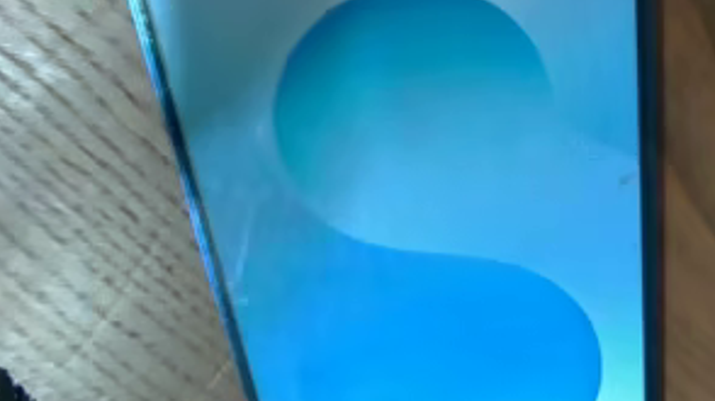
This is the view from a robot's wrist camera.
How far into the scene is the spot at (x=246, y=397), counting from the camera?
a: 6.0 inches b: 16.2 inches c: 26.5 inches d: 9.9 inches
a
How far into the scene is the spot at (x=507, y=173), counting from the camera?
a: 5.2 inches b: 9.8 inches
a
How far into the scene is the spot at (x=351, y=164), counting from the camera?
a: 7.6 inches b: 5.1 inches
b
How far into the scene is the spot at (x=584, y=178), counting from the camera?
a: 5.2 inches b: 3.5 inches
a
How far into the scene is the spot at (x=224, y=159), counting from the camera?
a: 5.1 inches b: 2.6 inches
a
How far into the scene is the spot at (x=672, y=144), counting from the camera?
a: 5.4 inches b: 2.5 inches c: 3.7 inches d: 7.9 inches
a
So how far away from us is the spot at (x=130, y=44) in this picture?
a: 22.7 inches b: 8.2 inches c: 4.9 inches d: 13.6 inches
c
